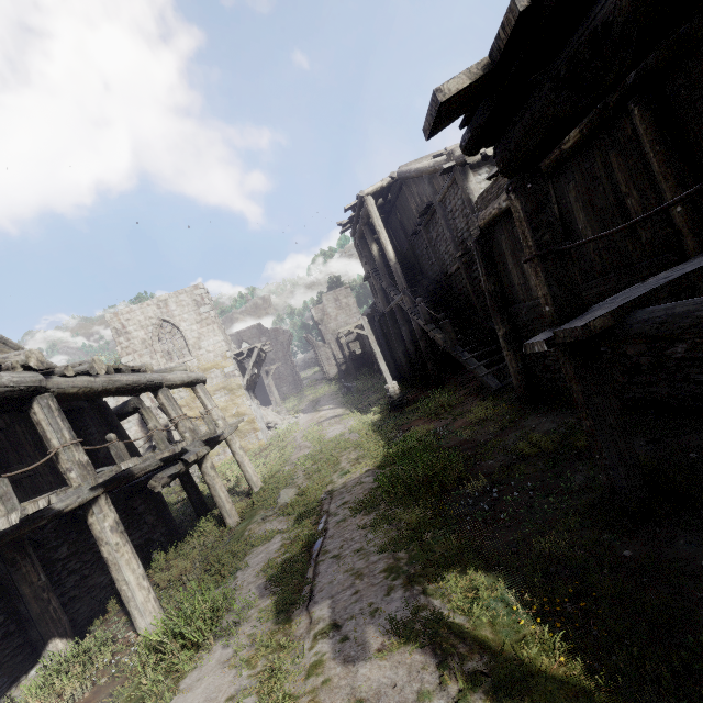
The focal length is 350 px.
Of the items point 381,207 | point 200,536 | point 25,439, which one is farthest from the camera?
point 381,207

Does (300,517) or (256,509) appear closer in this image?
(300,517)

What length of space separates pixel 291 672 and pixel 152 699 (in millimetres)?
1892

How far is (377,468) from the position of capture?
367 inches

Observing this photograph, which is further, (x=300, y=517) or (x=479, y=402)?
(x=479, y=402)

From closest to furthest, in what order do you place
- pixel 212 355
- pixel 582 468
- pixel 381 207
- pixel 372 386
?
pixel 582 468 → pixel 381 207 → pixel 212 355 → pixel 372 386

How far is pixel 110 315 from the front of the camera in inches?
858

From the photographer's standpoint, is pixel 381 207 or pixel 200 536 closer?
pixel 200 536

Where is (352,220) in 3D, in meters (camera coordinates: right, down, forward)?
(0.03, -7.68, 20.56)

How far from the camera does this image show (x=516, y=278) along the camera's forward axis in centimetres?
839

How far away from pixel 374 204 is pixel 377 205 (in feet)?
8.50

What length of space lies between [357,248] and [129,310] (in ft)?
49.9

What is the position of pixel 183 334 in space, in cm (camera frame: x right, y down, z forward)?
(-1063, -108, 2230)

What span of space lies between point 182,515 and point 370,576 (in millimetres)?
12675

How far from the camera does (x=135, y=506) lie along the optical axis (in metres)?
9.99

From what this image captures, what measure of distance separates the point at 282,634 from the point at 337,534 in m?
2.19

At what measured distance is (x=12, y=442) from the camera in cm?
794

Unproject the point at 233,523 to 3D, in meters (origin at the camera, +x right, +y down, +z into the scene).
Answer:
(-3.48, 5.06, 10.35)

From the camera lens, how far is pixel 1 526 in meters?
4.14

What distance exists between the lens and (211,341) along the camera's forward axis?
73.9 feet

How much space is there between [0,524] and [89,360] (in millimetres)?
4925

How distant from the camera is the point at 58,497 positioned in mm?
5590

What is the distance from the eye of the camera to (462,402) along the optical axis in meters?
12.9
